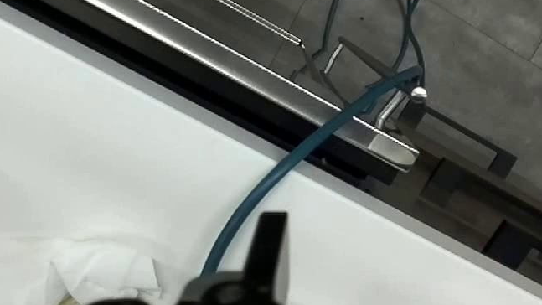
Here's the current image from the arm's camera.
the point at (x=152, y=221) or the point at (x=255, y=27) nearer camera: The point at (x=152, y=221)
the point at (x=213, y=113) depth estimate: 0.42m
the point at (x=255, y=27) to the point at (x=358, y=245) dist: 0.96m
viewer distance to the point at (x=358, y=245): 0.40m
